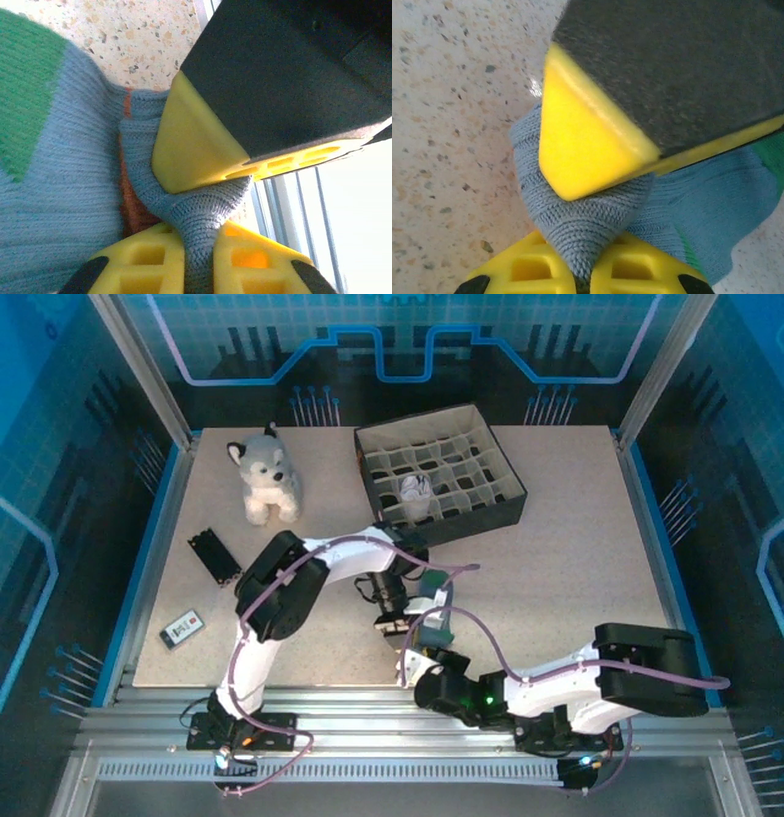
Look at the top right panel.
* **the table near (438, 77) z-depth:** 10.4 centimetres
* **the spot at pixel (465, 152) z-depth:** 10.2 centimetres
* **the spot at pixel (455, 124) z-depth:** 10.3 centimetres
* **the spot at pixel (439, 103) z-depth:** 10.2 centimetres
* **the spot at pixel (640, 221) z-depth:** 12.7 centimetres
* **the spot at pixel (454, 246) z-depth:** 9.2 centimetres
